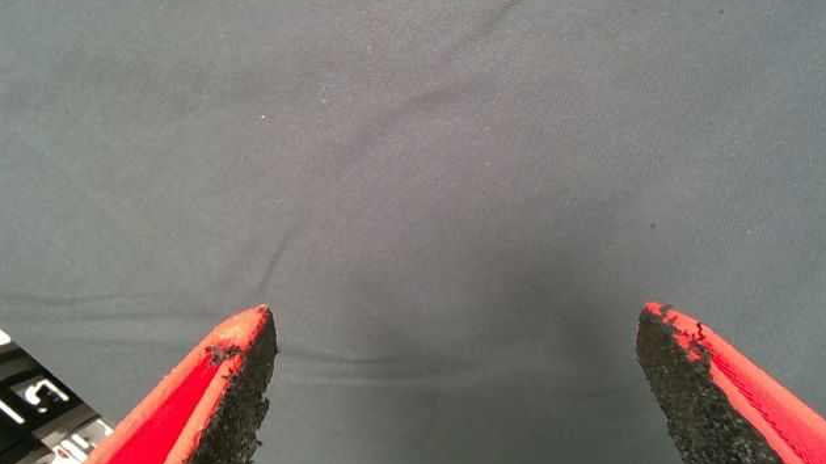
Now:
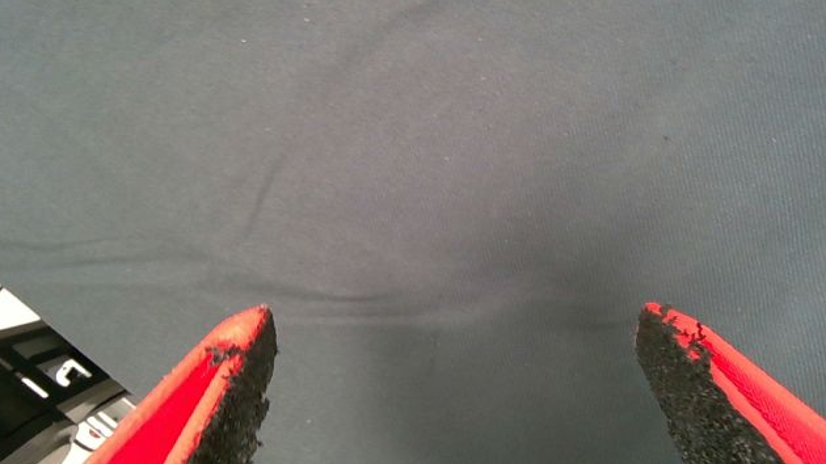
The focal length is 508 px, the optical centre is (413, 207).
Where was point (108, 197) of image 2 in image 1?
[122, 256]
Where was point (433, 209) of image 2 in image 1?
[437, 281]
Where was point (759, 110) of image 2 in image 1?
[736, 204]
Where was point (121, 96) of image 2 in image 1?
[141, 162]
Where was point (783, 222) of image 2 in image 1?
[755, 304]
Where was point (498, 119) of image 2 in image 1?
[501, 202]
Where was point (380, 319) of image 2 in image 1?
[383, 381]
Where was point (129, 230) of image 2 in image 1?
[142, 288]
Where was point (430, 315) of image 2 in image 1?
[431, 379]
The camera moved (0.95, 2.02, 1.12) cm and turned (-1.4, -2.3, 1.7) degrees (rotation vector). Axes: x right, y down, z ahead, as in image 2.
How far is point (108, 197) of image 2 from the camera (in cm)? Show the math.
Same point in image 1: (122, 256)
Lens distortion: small
With the camera's turn undone = (122, 256) rotated by (1.4, 2.3, -1.7) degrees = (150, 251)
Shift in y = 251 - 197 = 54 px
Pixels from centre = 251 - 207 = 44 px
Depth = (focal length · move down - pixels from centre · move ahead) / shift = (508 · 2.02 - 44 · 1.12) / 54 = (1026.16 - 49.28) / 54 = 976.88 / 54 = 18.1 cm
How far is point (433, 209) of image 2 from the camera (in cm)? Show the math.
Same point in image 1: (437, 281)
Lens distortion: small
With the camera's turn undone = (437, 281) rotated by (1.4, 2.3, -1.7) degrees = (459, 268)
Shift in y = 268 - 209 = 59 px
Pixels from centre = 268 - 207 = 61 px
Depth = (focal length · move down - pixels from centre · move ahead) / shift = (508 · 2.02 - 61 · 1.12) / 59 = (1026.16 - 68.32) / 59 = 957.84 / 59 = 16.2 cm
